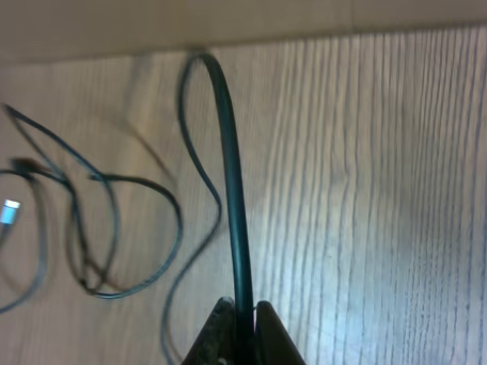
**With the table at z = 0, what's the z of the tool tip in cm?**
20.1 cm.

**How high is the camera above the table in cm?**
29.1 cm.

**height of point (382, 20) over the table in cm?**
1.9 cm.

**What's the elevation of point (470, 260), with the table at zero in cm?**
0.0 cm.

